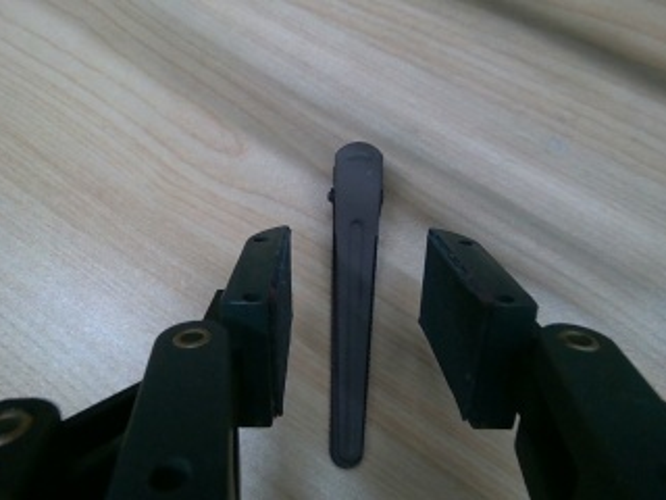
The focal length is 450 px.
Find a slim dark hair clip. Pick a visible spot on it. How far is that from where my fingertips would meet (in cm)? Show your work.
Where the fingertips would meet: at (357, 276), depth ≈ 11.2 cm
Slim dark hair clip: at (354, 313), depth ≈ 11.2 cm
Forward = object depth - fingertip depth = 11.2 - 11.2 = 0.0 cm
Right of the fingertips ≈ -0.1 cm
Down from the fingertips ≈ 0.9 cm
Straight-line distance = √(forward² + right² + down²) = √(0.0² + (-0.1)² + 0.9²) = 0.9 cm
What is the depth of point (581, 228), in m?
0.12
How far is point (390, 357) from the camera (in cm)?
11.4
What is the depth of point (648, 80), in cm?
12.7
